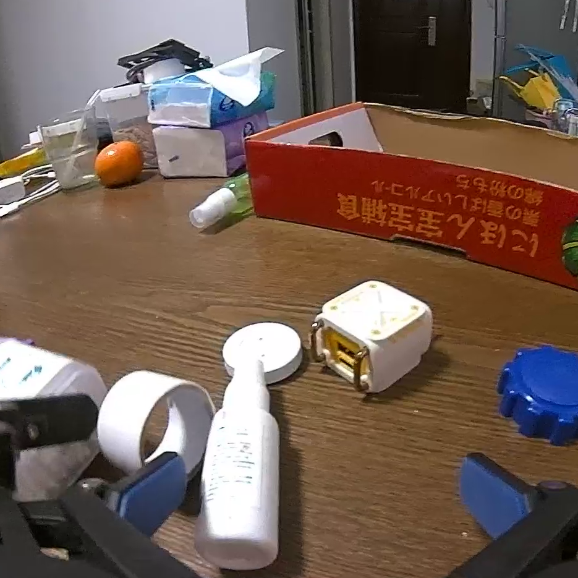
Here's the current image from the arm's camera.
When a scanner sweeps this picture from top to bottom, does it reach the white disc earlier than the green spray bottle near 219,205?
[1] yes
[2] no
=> 2
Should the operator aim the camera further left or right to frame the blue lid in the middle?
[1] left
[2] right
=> 2
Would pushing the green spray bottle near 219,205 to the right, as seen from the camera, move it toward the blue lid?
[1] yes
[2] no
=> 1
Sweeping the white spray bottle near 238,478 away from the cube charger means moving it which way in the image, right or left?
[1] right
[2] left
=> 2
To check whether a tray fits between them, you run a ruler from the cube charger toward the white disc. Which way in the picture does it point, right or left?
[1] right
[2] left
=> 2
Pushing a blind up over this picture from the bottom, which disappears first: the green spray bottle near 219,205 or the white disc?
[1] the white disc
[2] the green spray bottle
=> 1
